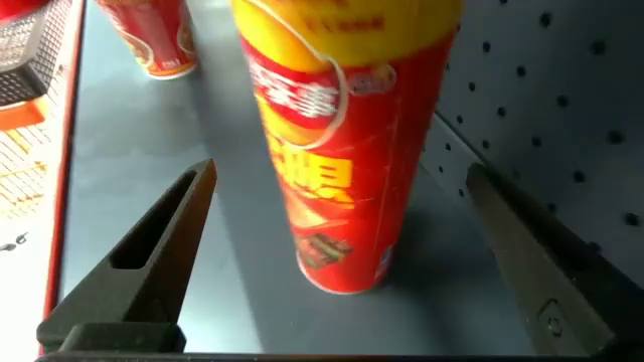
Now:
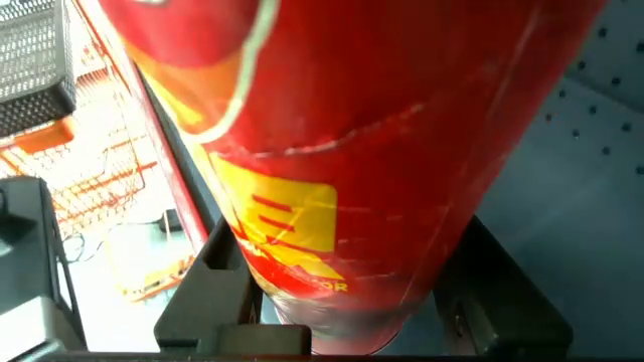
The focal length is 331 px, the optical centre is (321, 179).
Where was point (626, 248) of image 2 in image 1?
[482, 335]
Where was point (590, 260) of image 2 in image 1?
[436, 343]
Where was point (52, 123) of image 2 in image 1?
[23, 103]
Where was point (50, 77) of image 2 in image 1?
[18, 59]
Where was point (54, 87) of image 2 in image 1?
[22, 69]
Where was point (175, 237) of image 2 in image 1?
hidden
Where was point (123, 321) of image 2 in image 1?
hidden
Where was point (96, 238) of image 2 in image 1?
hidden
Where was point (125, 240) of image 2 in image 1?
hidden
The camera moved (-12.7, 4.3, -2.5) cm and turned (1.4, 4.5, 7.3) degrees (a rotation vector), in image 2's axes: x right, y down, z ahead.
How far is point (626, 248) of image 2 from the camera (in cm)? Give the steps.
Match in image 1: (482, 335)
Lens distortion: small
Corrected for the turn = (482, 335) rotated by (-1.4, -4.5, -7.3) degrees = (471, 319)
Shift in x = 471 - 626 = -155 px
Pixels from centre = 471 - 321 = 150 px
Depth = (focal length · move right - pixels from centre · move ahead) / shift = (331 · (-12.7) - 150 · (-2.5)) / (-155) = (-4203.7 - (-375)) / (-155) = -3828.7 / (-155) = 24.7 cm
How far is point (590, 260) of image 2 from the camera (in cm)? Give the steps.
Match in image 1: (436, 343)
Lens distortion: small
Corrected for the turn = (436, 343) rotated by (-1.4, -4.5, -7.3) degrees = (429, 335)
Shift in x = 429 - 590 = -161 px
Pixels from centre = 429 - 321 = 108 px
Depth = (focal length · move right - pixels from centre · move ahead) / shift = (331 · (-12.7) - 108 · (-2.5)) / (-161) = (-4203.7 - (-270)) / (-161) = -3933.7 / (-161) = 24.4 cm
